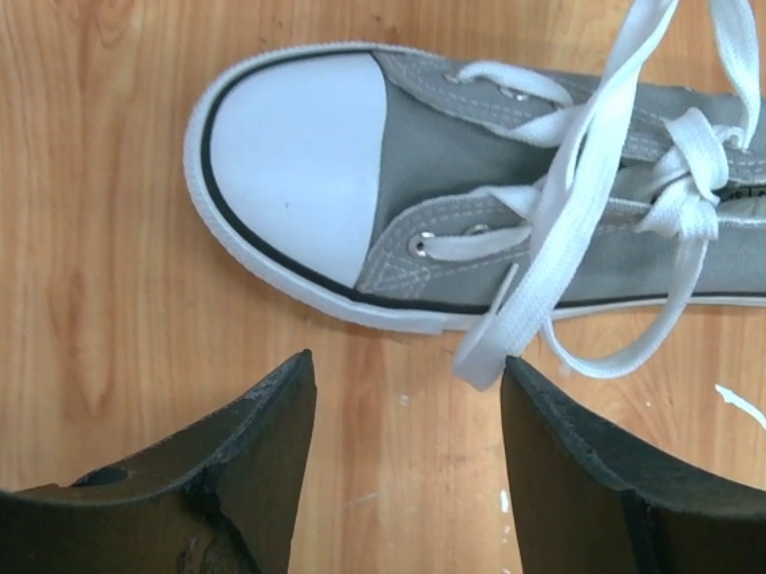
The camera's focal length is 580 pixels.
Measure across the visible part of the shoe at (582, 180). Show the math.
Actual size: about 9.5 cm
Edge pixels: (560, 72), (622, 375)
Apparent size = sqrt((622 - 560)^2 + (375 - 72)^2) = 309 px
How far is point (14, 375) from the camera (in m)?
0.19
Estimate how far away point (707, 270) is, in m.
0.19
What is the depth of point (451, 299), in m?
0.19
